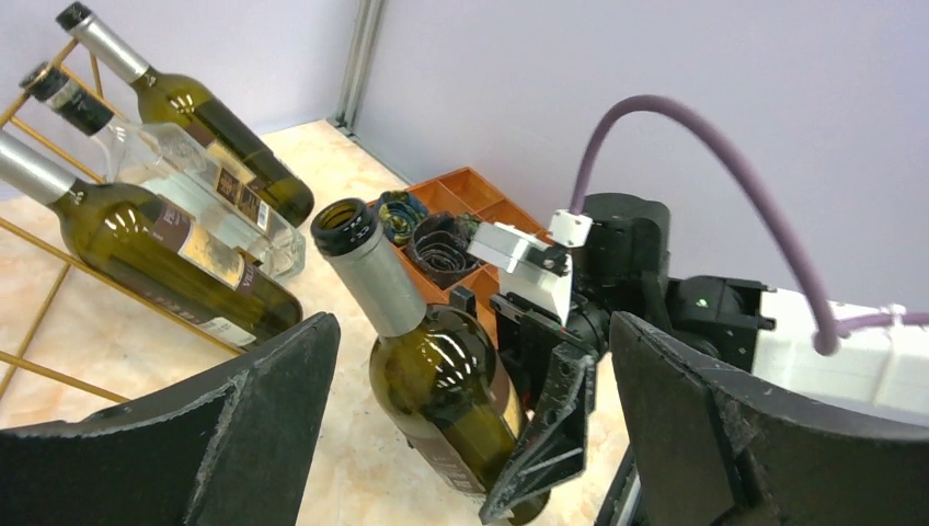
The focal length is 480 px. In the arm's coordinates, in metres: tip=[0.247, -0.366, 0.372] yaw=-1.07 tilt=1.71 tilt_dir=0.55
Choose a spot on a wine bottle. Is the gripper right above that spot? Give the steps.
Wine bottle: pixel (137, 240)
Going straight down, the gripper lands: below the picture
Gap right in the picture ~ -0.205 m
Gap up in the picture ~ 0.184 m
Picture right, in the arm's axes = (cos(yaw), sin(yaw)) = (cos(-1.07), sin(-1.07)) = (0.480, -0.877)
Picture up, in the arm's axes = (-sin(yaw), cos(yaw)) = (0.877, 0.480)
Move = gap right * picture right + gap up * picture up = -0.205 * (0.480, -0.877) + 0.184 * (0.877, 0.480) = (0.063, 0.268) m
Goal = tip + move = (0.247, -0.366) + (0.063, 0.268) = (0.310, -0.098) m
Length of the move = sqrt(0.063**2 + 0.268**2) = 0.275 m
Lined up (within 0.02 m)? 0.275 >= 0.02, so no
